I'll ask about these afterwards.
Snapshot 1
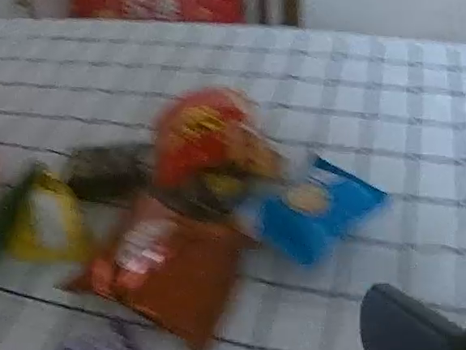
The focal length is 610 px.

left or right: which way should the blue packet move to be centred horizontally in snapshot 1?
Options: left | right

left

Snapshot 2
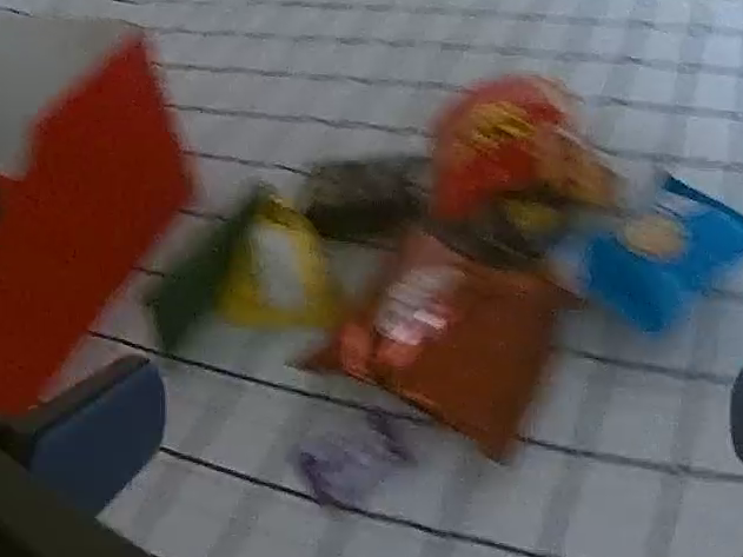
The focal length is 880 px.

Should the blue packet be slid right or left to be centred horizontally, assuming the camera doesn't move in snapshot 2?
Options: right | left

left

